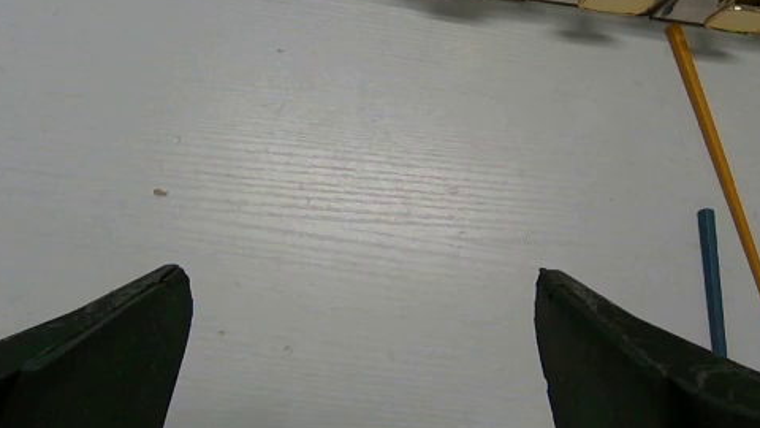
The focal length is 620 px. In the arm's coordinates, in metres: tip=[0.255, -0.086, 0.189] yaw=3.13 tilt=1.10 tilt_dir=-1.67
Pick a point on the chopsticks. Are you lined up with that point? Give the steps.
Chopsticks: pixel (722, 173)
Going straight down, the gripper lands at: (313, 314)
Offset right in the image ≈ 0.240 m
Offset up in the image ≈ 0.085 m
Image right, in the arm's axes = (cos(yaw), sin(yaw)) = (cos(3.13), sin(3.13)) = (-1.000, 0.012)
Image up, in the arm's axes = (-sin(yaw), cos(yaw)) = (-0.012, -1.000)
Move = offset right * image right + offset up * image up = 0.240 * (-1.000, 0.012) + 0.085 * (-0.012, -1.000) = (-0.241, -0.082) m
New position = tip + move = (0.255, -0.086) + (-0.241, -0.082) = (0.014, -0.168) m
Length of the move = sqrt((-0.241)^2 + (-0.082)^2) = 0.255 m
Lined up (within 0.02 m)? 0.255 >= 0.02, so no
